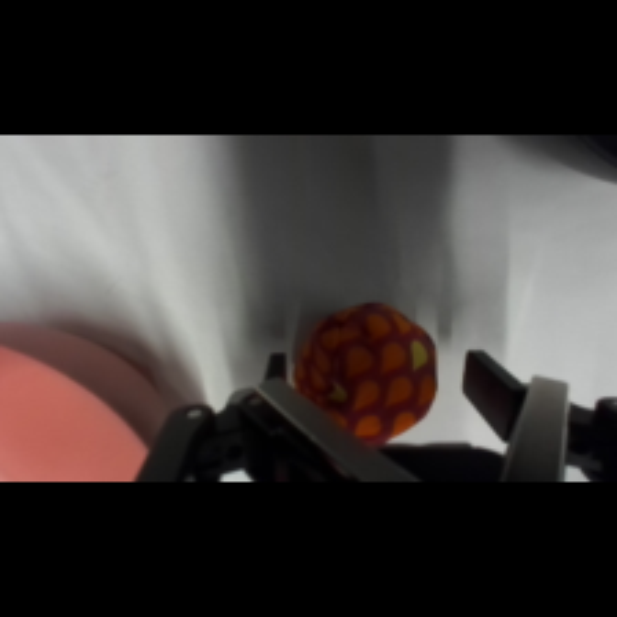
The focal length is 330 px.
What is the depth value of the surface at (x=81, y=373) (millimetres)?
125 millimetres

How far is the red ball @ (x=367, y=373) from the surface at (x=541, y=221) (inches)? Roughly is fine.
5 inches

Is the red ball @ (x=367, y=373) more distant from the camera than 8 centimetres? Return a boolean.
true

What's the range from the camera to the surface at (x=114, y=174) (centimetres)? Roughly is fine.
16 centimetres

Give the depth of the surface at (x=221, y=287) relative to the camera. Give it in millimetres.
170 millimetres

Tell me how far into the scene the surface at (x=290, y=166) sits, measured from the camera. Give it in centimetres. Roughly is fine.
16 centimetres

